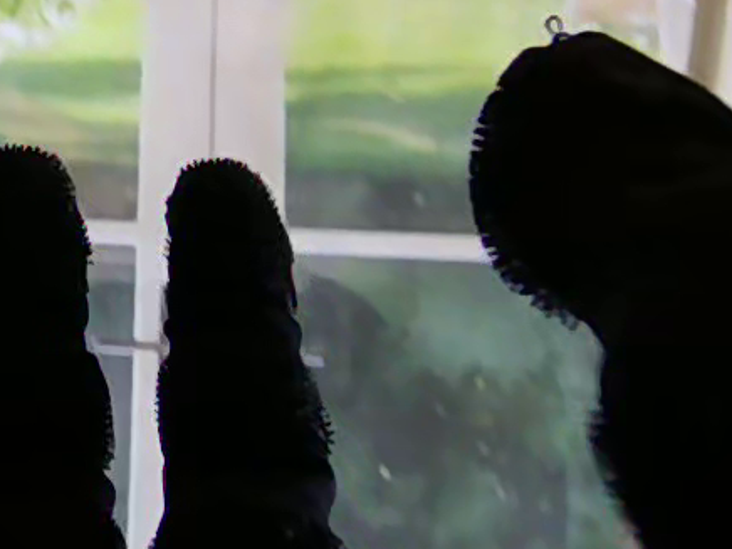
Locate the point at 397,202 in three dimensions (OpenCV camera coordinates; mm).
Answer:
(16, -43, 580)

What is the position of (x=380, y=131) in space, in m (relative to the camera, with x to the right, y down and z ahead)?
(0.008, -0.086, 0.578)

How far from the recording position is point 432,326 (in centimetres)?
58.3

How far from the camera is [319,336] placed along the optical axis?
571mm

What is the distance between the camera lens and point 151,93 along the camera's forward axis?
21.61 inches

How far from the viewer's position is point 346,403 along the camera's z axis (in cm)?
57.4

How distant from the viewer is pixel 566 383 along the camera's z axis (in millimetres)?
595

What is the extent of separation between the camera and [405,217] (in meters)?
0.58

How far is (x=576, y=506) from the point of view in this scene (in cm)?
59.4

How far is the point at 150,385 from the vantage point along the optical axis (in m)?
0.55

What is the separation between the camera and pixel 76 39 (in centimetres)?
53.6

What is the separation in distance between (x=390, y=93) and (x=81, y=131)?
188 millimetres

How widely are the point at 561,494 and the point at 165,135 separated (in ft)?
0.98

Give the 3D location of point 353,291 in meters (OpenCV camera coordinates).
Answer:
(-0.009, 0.009, 0.575)
